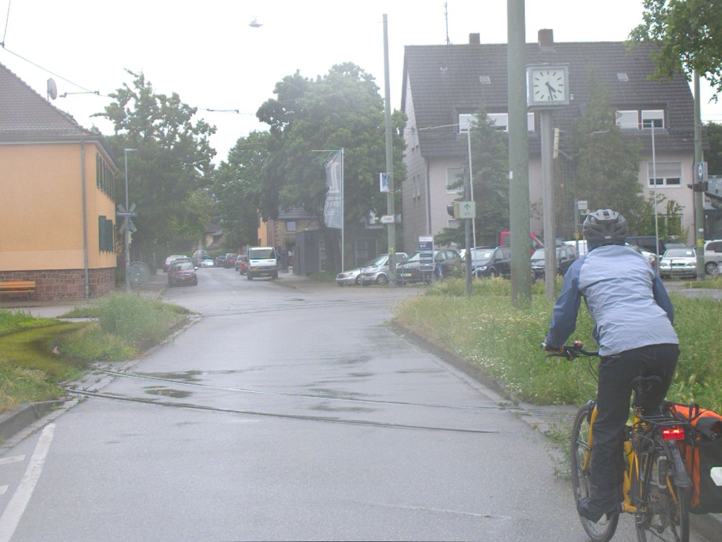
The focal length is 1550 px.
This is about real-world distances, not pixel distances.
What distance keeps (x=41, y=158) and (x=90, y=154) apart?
202cm

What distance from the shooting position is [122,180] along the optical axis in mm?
74772

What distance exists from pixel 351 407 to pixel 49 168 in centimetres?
5158

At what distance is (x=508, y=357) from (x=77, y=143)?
4903cm

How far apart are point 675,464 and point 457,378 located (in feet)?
38.1

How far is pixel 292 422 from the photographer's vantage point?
13.5 m

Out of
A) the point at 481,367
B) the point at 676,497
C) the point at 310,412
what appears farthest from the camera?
the point at 481,367

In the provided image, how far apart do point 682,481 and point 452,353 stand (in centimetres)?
1511

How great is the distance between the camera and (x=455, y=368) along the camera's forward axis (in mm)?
19669

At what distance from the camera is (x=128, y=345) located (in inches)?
900

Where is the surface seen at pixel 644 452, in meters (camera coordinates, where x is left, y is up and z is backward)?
(-1.29, -0.82, -7.07)

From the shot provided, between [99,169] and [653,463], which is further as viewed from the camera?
[99,169]

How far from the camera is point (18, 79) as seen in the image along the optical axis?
218 ft

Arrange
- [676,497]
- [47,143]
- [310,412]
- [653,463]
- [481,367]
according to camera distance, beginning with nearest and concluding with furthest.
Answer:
[676,497], [653,463], [310,412], [481,367], [47,143]

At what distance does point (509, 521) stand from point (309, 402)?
7065 millimetres

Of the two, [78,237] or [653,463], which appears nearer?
[653,463]

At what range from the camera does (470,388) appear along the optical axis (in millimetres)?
16665

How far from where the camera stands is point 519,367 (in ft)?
54.9

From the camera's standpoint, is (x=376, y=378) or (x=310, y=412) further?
(x=376, y=378)

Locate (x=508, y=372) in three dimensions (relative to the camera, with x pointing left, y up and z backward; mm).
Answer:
(-1581, -1081, -16561)

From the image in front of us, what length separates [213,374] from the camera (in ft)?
64.6

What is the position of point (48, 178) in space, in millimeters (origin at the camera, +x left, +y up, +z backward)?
(13068, 3842, -64513)

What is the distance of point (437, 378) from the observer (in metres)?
18.1
